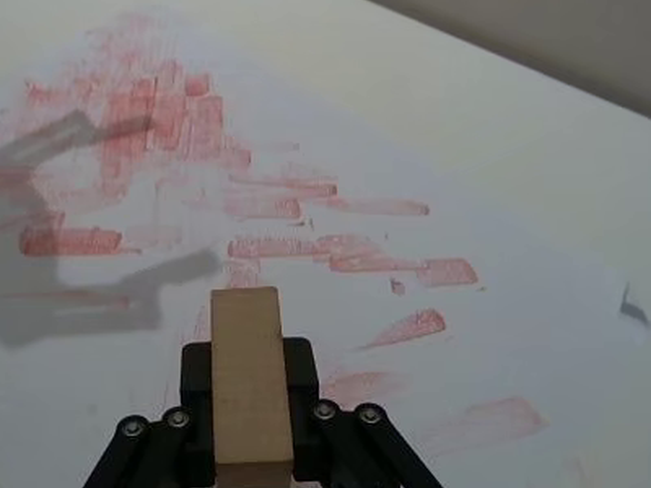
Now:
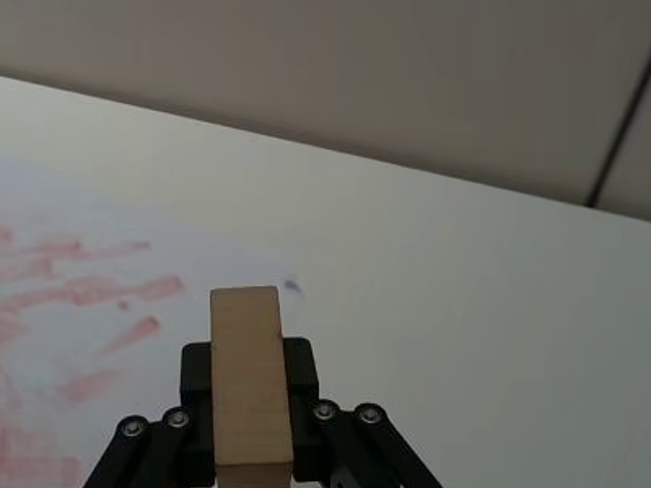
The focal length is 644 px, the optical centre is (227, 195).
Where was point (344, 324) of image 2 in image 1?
out of view
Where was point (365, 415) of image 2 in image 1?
on the gripper
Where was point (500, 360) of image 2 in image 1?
out of view
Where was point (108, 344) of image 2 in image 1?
[376, 335]
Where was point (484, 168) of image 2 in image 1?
out of view
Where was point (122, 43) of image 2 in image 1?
out of view
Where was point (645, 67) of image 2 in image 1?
out of view
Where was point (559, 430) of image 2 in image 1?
out of view
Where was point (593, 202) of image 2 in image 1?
out of view
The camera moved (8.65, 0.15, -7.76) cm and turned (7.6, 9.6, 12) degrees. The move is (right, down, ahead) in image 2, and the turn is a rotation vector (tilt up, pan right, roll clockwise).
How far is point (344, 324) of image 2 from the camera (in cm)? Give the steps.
Same point in image 1: out of view, so can't triangulate
Depth ≈ 31.7 cm
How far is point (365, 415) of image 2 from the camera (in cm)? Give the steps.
Same point in image 1: it moves with the camera, so can't triangulate
Depth ≈ 14.2 cm
